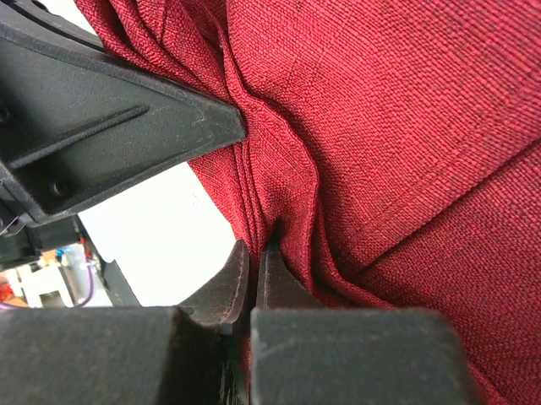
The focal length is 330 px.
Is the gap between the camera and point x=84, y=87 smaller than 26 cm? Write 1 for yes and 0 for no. 1
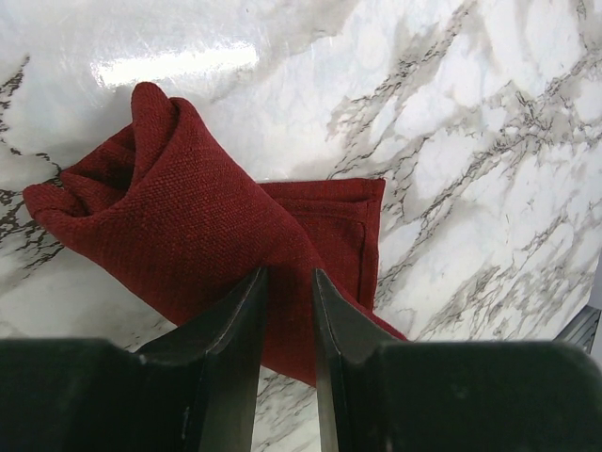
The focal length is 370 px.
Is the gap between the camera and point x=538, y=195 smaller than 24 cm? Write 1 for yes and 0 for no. 0
